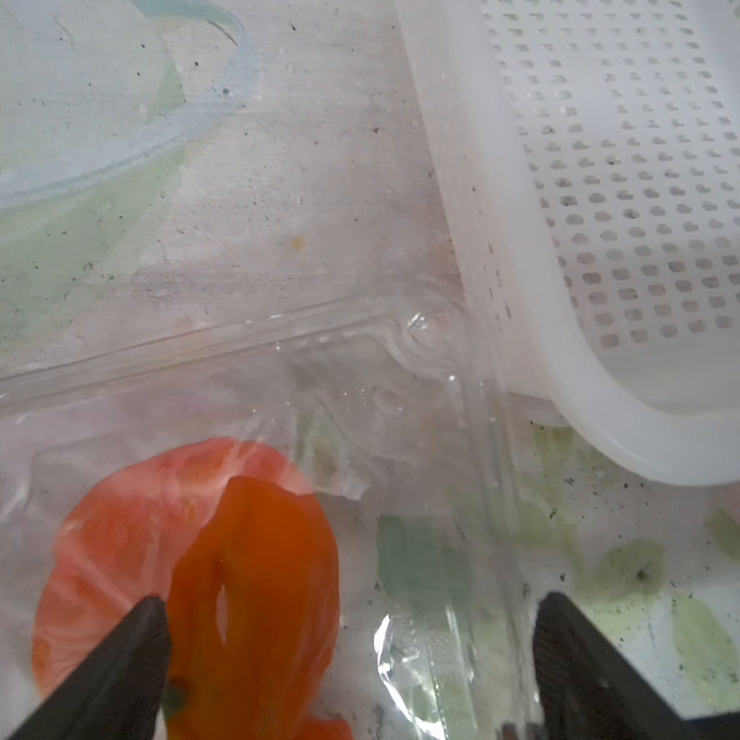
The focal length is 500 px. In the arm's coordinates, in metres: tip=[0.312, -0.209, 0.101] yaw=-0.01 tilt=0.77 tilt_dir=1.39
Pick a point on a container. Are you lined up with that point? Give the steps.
Container: at (347, 382)
Spot straight below the gripper: (321, 567)
Error right in the picture ≈ 0.009 m
Error up in the picture ≈ 0.065 m
Picture right, in the arm's axes = (cos(yaw), sin(yaw)) = (cos(-0.01), sin(-0.01)) = (1.000, -0.010)
Picture up, in the arm's axes = (-sin(yaw), cos(yaw)) = (0.010, 1.000)
Move = error right × picture right + error up × picture up = 0.009 × (1.000, -0.010) + 0.065 × (0.010, 1.000) = (0.010, 0.065) m
Goal = tip + move = (0.312, -0.209) + (0.010, 0.065) = (0.322, -0.144) m
Distance to move = √(0.010² + 0.065²) = 0.066 m
Lined up (within 0.02 m)? 0.066 ≥ 0.02, so no
